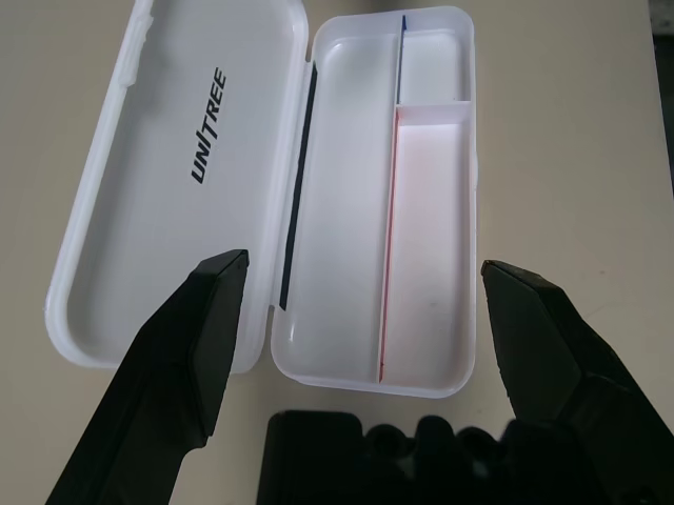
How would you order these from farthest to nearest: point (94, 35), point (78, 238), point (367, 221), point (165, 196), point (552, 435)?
point (94, 35), point (367, 221), point (165, 196), point (78, 238), point (552, 435)

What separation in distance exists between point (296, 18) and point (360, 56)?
0.132ft

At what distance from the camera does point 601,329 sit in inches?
6.61

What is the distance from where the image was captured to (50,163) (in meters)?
0.27

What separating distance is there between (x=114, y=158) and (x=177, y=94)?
0.04 metres

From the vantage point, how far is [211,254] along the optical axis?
16.9cm

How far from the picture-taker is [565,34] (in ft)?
0.70

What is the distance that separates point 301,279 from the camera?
0.20 m

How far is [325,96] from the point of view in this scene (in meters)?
0.23

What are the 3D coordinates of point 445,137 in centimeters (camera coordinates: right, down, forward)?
(5.5, -5.9, 20.9)

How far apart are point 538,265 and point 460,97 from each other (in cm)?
9.5

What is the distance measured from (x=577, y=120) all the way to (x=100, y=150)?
0.20 m

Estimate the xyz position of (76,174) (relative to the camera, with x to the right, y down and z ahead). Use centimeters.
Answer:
(-16.3, -5.0, 25.8)

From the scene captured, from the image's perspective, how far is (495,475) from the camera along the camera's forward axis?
0.187 feet

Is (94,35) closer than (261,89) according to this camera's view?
No

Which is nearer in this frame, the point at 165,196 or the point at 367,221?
the point at 165,196

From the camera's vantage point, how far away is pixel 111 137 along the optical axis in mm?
132

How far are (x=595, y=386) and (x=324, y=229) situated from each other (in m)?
0.14

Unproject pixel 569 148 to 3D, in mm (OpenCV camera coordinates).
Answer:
(110, -50, 195)

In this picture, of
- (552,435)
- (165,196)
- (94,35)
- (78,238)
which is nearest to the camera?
(552,435)

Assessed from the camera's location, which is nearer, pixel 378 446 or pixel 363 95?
pixel 378 446

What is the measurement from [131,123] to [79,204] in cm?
3.5

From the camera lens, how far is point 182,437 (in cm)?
8.4
